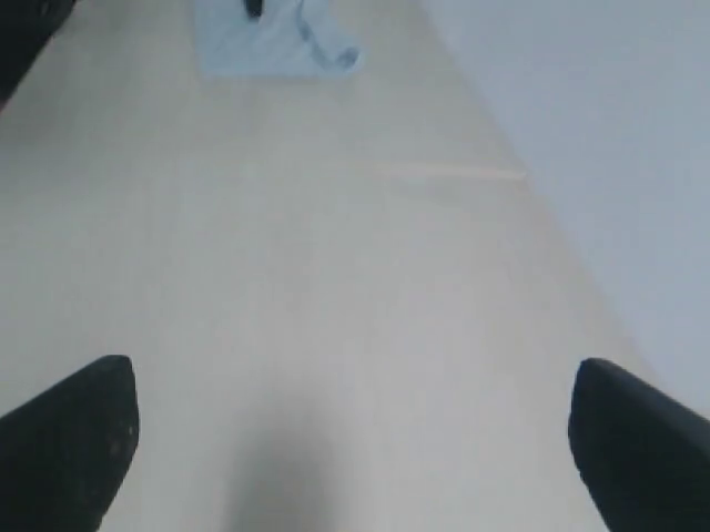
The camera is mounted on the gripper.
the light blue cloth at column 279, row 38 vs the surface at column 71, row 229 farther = light blue cloth at column 279, row 38
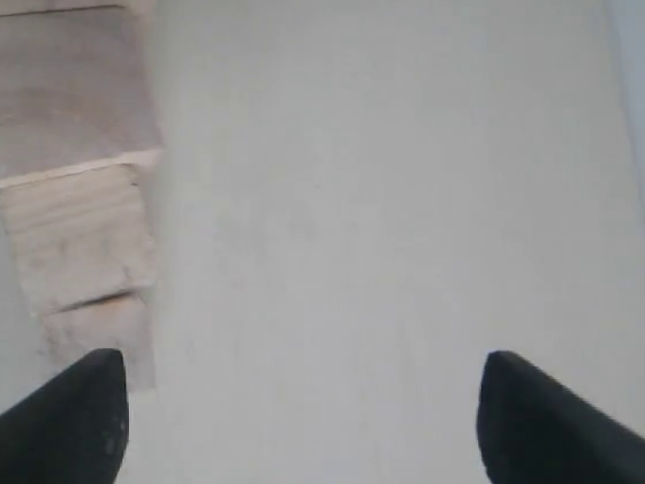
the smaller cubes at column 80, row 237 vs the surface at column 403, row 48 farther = surface at column 403, row 48
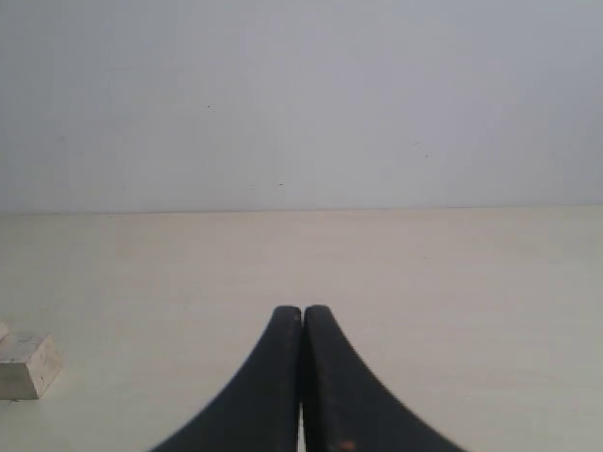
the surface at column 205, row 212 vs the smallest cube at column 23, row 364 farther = surface at column 205, row 212
